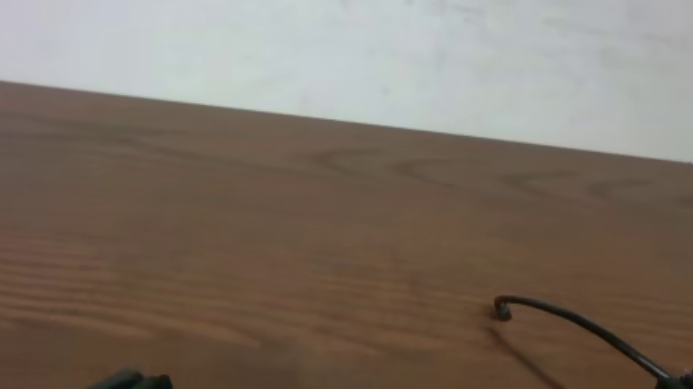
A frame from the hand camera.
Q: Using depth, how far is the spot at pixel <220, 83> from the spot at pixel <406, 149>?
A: Around 22.0cm.
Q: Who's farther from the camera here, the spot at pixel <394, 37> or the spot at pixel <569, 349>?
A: The spot at pixel <394, 37>.
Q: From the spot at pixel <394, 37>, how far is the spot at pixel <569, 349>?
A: Around 37.4cm.
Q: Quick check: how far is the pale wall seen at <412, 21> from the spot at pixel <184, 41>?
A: Around 24.3cm.
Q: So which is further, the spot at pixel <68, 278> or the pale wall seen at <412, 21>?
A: The pale wall seen at <412, 21>.
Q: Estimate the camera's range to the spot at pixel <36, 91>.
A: Around 61.6cm.
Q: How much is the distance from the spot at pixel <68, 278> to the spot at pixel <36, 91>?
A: Around 34.2cm.
